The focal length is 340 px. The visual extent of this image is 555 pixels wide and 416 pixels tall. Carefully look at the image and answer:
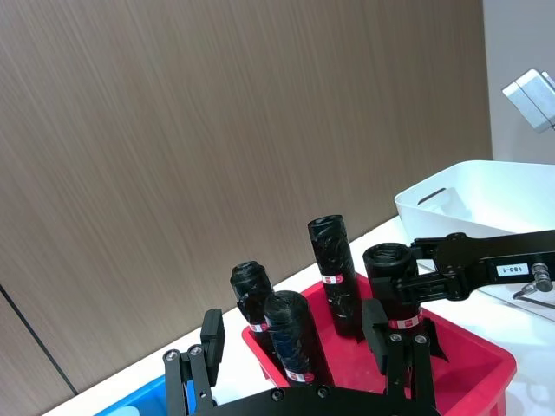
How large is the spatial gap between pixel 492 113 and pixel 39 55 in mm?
916

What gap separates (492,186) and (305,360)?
0.490 metres

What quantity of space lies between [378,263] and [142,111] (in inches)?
14.96

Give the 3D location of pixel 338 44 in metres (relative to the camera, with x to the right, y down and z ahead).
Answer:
(0.106, -0.283, 0.608)

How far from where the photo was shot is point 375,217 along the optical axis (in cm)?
73.0

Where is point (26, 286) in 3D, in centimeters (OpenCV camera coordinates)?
(-34.2, 11.3, 45.7)

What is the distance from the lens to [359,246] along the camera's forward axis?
679 mm

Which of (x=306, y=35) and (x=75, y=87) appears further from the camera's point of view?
(x=306, y=35)

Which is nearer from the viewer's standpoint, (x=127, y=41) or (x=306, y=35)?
(x=127, y=41)

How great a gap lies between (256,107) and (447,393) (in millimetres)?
461

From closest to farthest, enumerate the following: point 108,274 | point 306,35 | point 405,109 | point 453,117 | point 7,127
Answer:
point 7,127 < point 108,274 < point 306,35 < point 405,109 < point 453,117

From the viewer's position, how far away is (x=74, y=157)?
45.6cm

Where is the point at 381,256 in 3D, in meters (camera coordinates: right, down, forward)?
(0.097, 0.051, 0.325)

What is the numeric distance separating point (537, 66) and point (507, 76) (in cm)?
6.1

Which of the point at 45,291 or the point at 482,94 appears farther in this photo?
the point at 482,94

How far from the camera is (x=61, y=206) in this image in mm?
459

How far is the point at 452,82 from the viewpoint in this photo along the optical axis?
75.6 cm

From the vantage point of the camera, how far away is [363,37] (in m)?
0.628

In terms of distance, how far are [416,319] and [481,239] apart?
9.7 centimetres

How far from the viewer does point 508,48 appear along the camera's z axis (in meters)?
0.737

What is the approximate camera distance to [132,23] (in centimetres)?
45.8

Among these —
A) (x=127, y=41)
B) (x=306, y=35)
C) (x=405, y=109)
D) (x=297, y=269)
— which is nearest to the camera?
(x=127, y=41)

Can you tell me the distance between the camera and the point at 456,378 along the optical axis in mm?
350
